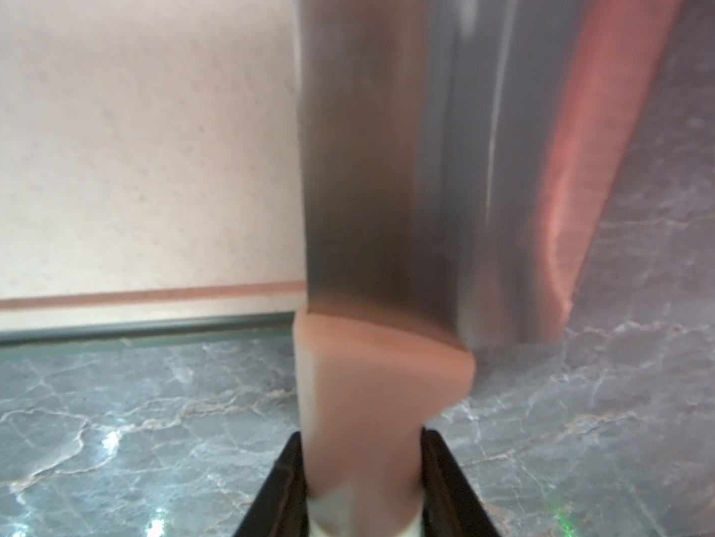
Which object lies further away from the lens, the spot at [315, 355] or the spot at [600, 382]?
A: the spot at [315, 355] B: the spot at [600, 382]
B: the spot at [600, 382]
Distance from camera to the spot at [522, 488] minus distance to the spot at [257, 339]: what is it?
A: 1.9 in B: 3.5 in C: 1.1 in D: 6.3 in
A: 1.9 in
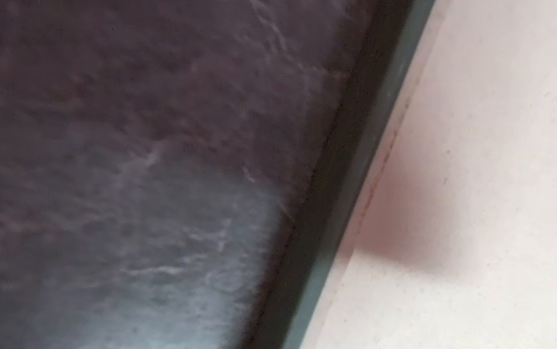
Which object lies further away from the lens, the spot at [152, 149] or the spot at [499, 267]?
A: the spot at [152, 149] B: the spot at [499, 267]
B: the spot at [499, 267]
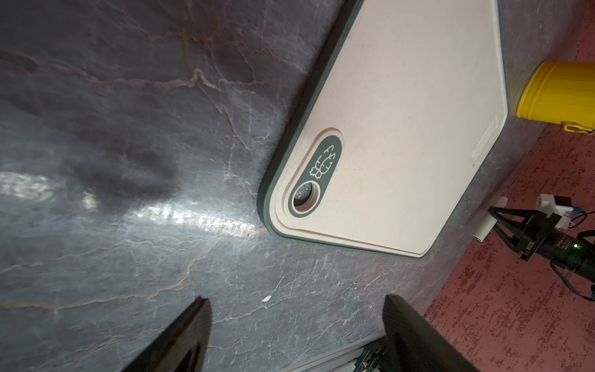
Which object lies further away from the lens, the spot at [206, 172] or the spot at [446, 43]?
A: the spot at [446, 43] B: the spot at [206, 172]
A: the spot at [446, 43]
